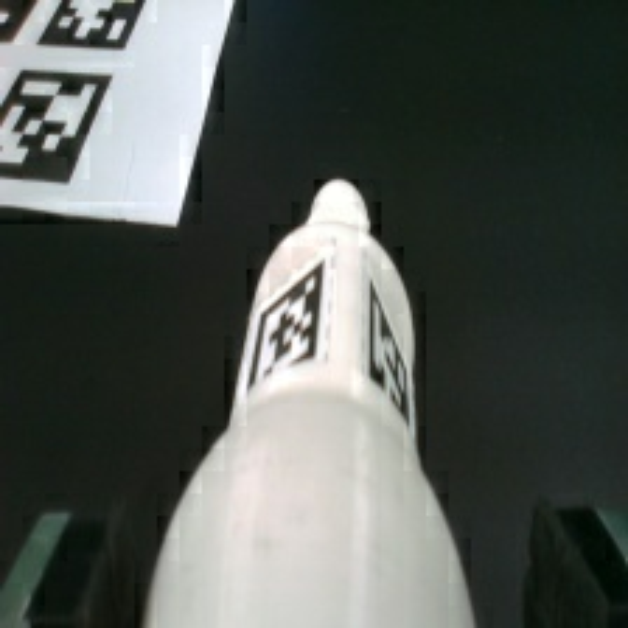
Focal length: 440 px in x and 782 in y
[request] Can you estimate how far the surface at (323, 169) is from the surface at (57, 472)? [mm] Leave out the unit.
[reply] 115
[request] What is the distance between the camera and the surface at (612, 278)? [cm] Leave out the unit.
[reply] 16.0
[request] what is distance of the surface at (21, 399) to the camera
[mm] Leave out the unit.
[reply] 143
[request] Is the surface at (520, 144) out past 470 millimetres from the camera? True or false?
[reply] false
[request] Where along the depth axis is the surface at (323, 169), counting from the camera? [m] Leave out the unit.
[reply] 0.187
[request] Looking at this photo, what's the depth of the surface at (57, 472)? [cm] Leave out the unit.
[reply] 13.2
